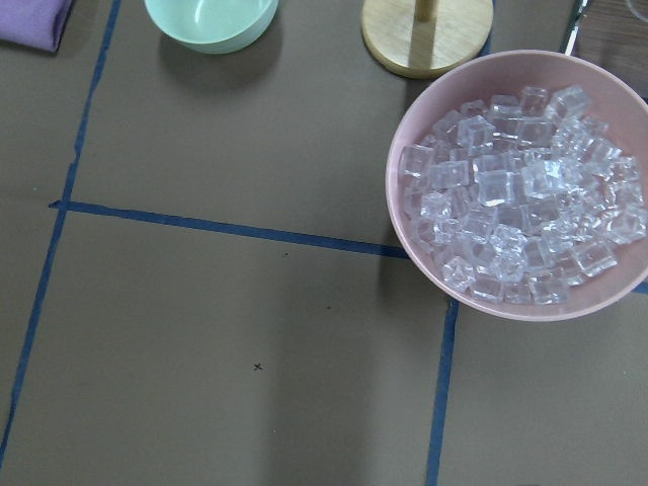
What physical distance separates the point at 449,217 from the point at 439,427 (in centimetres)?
18.4

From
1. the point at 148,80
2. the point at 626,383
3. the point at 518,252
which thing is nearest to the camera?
the point at 518,252

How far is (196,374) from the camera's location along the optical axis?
442 mm

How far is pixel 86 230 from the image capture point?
0.48 metres

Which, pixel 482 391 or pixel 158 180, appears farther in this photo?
pixel 158 180

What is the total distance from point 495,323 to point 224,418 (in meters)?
0.26

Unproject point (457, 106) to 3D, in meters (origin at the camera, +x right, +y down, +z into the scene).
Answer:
(0.110, -0.112, 0.390)

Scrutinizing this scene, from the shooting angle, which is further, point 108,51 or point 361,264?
point 108,51

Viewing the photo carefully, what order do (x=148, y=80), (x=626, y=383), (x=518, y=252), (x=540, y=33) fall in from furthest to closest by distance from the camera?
(x=148, y=80) → (x=540, y=33) → (x=626, y=383) → (x=518, y=252)

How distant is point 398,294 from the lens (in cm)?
43.1

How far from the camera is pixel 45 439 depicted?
448 mm

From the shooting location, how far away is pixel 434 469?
1.317 ft

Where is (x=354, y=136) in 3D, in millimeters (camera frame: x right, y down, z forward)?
(29, -104, 463)

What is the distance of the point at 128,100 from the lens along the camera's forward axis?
502 mm

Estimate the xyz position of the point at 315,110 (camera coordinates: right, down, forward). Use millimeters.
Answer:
(-10, -132, 473)

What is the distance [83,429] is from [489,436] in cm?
37.4

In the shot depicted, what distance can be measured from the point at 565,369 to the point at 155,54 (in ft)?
1.68

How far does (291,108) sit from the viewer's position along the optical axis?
0.48 m

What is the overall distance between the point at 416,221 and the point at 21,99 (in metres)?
0.46

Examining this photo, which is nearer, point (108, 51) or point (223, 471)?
point (223, 471)

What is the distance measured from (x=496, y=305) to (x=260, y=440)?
0.787 ft

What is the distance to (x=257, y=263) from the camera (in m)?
0.45

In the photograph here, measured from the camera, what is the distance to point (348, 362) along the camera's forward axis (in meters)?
0.43
